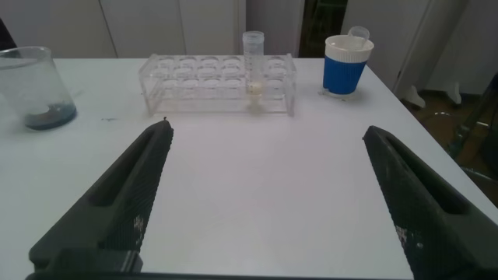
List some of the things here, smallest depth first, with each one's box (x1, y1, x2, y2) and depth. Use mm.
- clear plastic beaker: [0, 47, 76, 130], 339 mm
- clear plastic tube: [243, 31, 265, 96], 359 mm
- clear test tube rack: [139, 54, 296, 116], 396 mm
- blue paper cup: [323, 35, 374, 96], 403 mm

